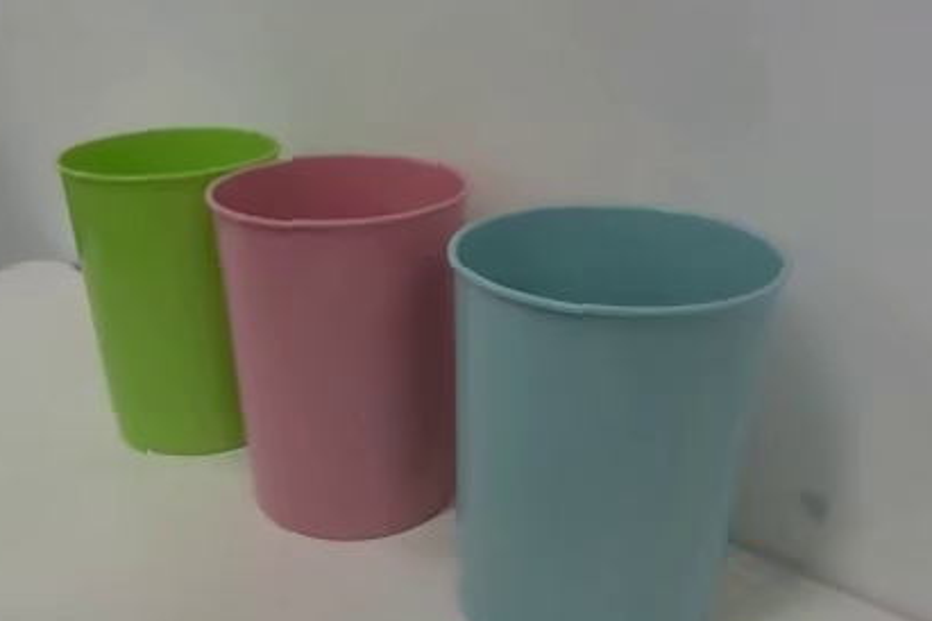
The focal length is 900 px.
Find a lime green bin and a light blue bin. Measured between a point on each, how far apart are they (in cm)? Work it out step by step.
Lime green bin: pixel (166, 288), depth ≈ 63.0 cm
Light blue bin: pixel (608, 456), depth ≈ 41.2 cm
Difference in the image plane ≈ 28.1 cm
Depth difference = 63.0 − 41.2 = 21.8 cm
Straight-line distance = √(difference in the image plane² + depth difference²) = √(28.1² + 21.8²) = 35.6 cm
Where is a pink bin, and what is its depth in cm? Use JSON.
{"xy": [348, 354], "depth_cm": 53.6}
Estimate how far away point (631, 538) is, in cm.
43.5
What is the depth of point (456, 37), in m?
0.593
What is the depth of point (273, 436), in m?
0.583
